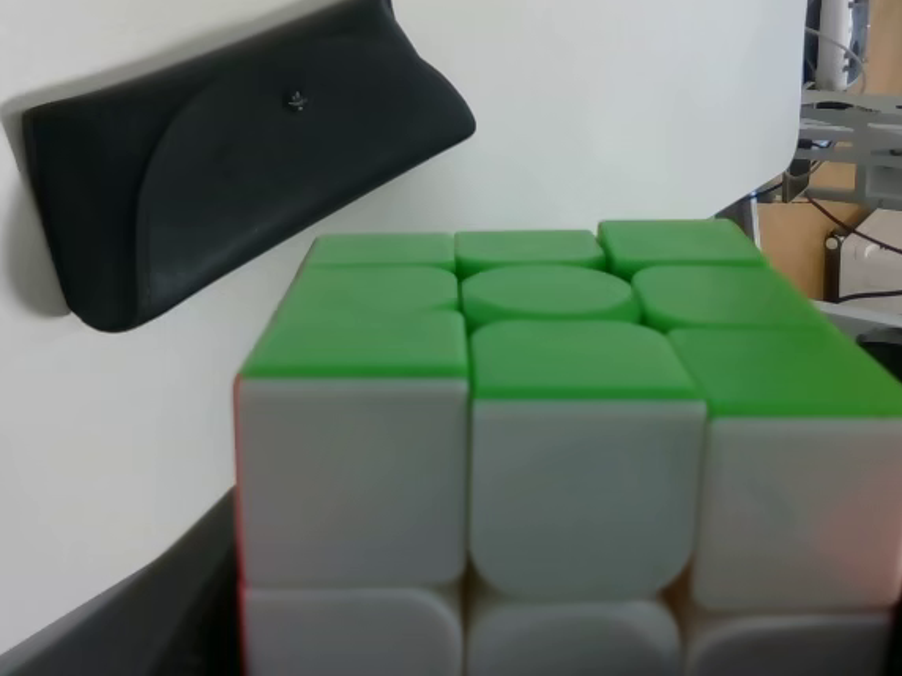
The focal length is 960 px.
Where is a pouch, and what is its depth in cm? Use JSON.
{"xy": [237, 156], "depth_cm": 32.3}
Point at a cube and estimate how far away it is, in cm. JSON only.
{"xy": [577, 438], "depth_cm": 7.2}
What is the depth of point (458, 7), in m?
0.433
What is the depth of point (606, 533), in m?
0.074
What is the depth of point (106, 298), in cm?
30.2
